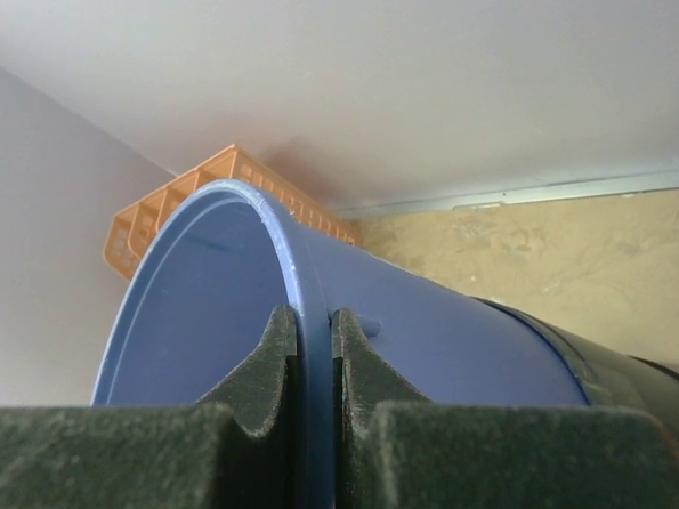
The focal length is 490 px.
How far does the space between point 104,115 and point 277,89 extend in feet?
1.20

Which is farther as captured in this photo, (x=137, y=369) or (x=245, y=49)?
(x=245, y=49)

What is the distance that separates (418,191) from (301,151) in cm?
18.7

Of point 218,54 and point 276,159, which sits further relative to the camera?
point 276,159

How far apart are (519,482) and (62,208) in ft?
2.99

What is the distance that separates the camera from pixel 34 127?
776 mm

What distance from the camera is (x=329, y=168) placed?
0.77 metres

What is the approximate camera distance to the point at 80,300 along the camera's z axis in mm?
821

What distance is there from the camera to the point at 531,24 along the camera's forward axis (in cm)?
44.1

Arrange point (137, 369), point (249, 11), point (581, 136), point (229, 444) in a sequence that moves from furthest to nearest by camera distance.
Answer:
point (581, 136) → point (249, 11) → point (137, 369) → point (229, 444)

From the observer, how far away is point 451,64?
0.51 metres

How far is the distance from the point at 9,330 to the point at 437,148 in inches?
27.43

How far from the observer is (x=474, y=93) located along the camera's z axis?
538mm

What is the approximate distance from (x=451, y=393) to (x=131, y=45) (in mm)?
615

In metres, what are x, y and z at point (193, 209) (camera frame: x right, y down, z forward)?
(-0.078, -0.024, 0.261)

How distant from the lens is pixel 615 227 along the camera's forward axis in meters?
0.57

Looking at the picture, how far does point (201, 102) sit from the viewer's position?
2.257 ft

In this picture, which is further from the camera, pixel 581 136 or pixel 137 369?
pixel 581 136

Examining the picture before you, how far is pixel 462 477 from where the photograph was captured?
31 mm

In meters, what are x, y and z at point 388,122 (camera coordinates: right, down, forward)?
(0.061, -0.165, 0.624)

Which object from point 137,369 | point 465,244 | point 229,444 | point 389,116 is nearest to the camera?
point 229,444

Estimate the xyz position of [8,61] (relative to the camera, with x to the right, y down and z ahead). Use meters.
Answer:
(-0.497, -0.291, 0.719)

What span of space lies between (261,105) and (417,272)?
319 millimetres
